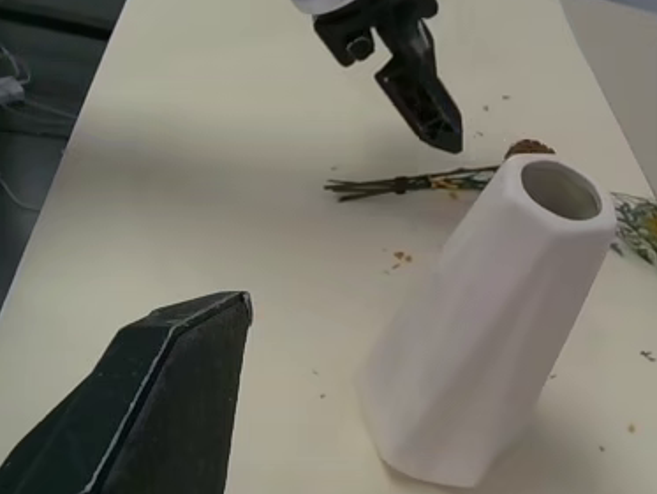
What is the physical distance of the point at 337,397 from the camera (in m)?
0.326

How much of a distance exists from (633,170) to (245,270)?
307mm

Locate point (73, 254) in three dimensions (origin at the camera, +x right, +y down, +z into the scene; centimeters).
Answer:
(-12.5, 0.4, 36.1)

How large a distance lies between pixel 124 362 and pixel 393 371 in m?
0.223

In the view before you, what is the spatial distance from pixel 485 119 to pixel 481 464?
0.302m

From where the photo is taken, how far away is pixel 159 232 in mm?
381

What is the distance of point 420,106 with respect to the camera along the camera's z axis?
0.385 metres

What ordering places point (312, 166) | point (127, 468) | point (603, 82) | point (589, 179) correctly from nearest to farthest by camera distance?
point (127, 468), point (589, 179), point (312, 166), point (603, 82)

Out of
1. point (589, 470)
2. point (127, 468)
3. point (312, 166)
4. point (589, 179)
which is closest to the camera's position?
point (127, 468)

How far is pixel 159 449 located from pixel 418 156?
1.339 ft

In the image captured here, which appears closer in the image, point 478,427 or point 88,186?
point 478,427

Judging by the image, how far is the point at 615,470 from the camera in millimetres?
323

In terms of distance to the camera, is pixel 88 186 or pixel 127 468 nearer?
pixel 127 468

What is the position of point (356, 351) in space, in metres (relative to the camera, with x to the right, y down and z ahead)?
(0.015, 0.052, 0.344)

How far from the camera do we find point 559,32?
642mm

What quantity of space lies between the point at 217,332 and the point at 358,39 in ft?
0.974

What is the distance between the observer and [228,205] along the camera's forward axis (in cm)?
40.4

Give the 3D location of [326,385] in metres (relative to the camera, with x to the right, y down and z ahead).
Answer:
(0.000, 0.065, 0.330)

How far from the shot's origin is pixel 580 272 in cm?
22.7

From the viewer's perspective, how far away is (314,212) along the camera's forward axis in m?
0.412

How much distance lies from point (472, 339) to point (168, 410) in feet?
0.619

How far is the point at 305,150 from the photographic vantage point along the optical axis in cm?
45.1

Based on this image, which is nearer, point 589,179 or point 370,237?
point 589,179
